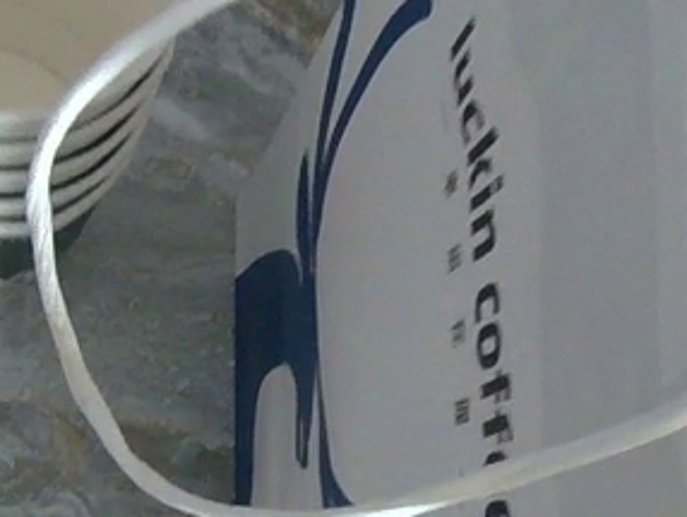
Out of pixel (34, 465) and pixel (253, 164), which is closer in?
pixel (34, 465)
Need depth of pixel (114, 104) from the camera. In cm, please.
23.9 cm
Check which of pixel (493, 131) and pixel (654, 301) is farther from the camera.
pixel (493, 131)
